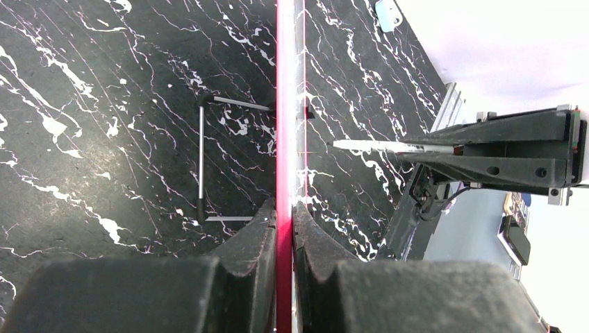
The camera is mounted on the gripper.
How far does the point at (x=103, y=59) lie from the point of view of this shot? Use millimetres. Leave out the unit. 308
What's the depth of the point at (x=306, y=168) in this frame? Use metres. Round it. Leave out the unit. 0.45
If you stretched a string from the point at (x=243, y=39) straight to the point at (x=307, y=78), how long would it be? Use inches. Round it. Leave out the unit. 5
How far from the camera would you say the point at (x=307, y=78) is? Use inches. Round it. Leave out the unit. 19
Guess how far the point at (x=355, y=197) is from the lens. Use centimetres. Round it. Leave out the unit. 51
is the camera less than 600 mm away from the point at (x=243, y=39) Yes.
